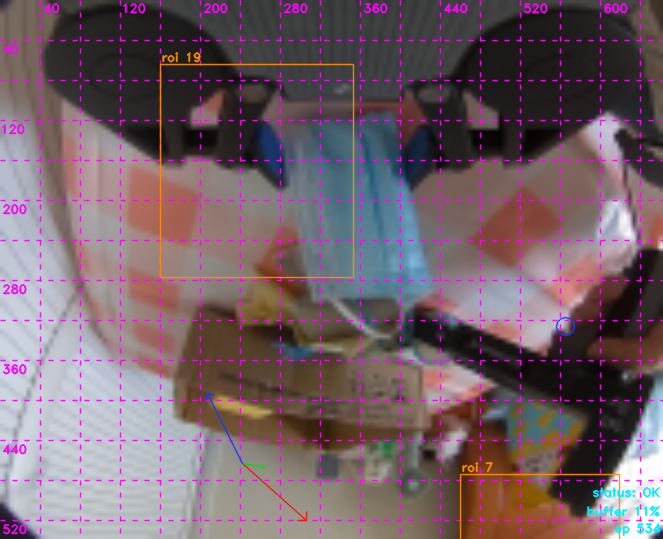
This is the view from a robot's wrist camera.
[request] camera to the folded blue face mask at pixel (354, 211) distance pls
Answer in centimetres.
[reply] 12.4
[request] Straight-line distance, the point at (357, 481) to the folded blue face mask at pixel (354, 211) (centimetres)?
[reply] 101.2
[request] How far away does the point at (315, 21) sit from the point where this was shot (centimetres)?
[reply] 3.9
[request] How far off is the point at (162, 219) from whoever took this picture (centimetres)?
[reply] 19.3
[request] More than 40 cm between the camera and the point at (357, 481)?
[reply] Yes.
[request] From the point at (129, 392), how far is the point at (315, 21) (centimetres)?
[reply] 67.9
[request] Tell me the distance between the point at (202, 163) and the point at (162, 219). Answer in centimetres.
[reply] 6.2
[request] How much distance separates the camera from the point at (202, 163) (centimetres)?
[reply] 16.3
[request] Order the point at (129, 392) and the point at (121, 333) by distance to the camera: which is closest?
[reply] point at (121, 333)
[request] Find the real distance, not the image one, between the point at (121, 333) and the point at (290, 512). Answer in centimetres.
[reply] 83.9
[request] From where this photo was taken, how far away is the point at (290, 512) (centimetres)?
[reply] 72.8
